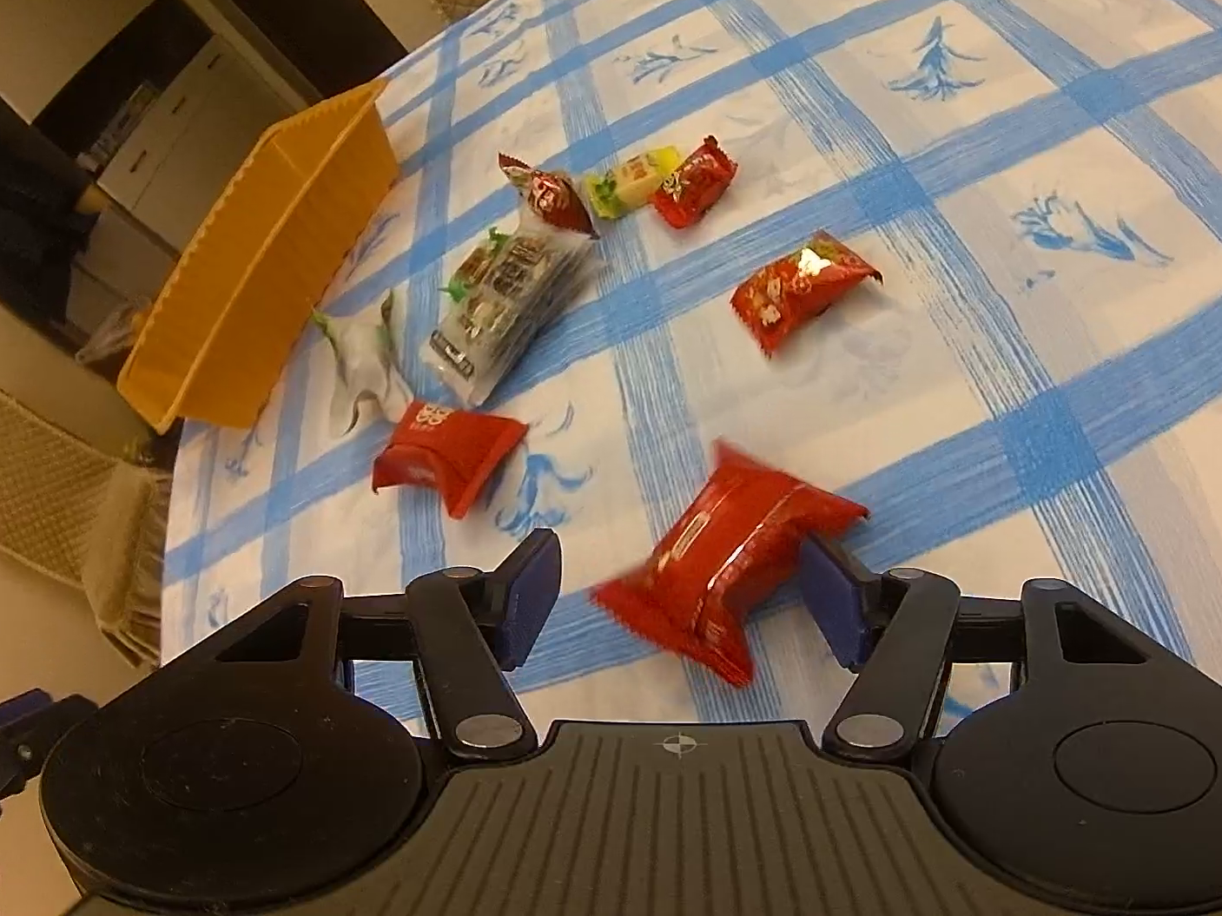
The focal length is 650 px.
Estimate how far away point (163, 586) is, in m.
0.336
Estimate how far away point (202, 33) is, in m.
2.069
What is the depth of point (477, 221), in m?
0.343
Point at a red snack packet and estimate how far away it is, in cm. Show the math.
Position in the image: (731, 559)
Edge pixels: (661, 648), (785, 472)
Apparent size = √((785 - 661)² + (648 - 472)²) = 215 px
True size ≈ 5.8 cm
Depth = focal length × true size / apparent size = 650 × 5.8 / 215 = 17.5 cm
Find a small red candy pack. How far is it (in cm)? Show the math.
Position in the image: (797, 286)
Edge pixels: (745, 326), (854, 252)
Apparent size = √((854 - 745)² + (326 - 252)²) = 132 px
True size ≈ 4.6 cm
Depth = focal length × true size / apparent size = 650 × 4.6 / 132 = 22.7 cm
